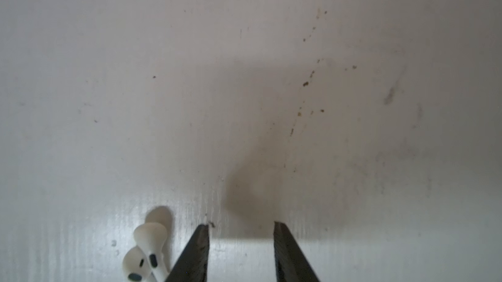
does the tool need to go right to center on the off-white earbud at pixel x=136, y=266 nope
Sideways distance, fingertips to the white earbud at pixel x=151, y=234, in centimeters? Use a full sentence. The horizontal offset in the image from the tool tip to the white earbud at pixel x=151, y=234 is 4.8 centimeters to the left.
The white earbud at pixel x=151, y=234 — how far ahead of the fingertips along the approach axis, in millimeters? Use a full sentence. In the gripper's forward direction, the gap from the tips to the white earbud at pixel x=151, y=234 measures 12 millimeters.
